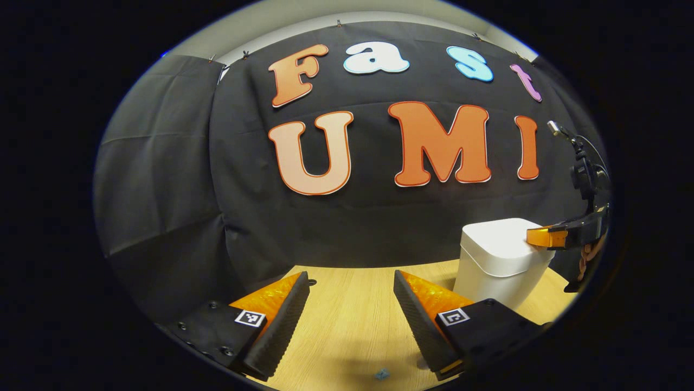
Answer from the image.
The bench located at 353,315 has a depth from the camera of 0.42 m.
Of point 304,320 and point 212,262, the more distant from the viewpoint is point 212,262.
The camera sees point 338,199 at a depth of 0.64 m.
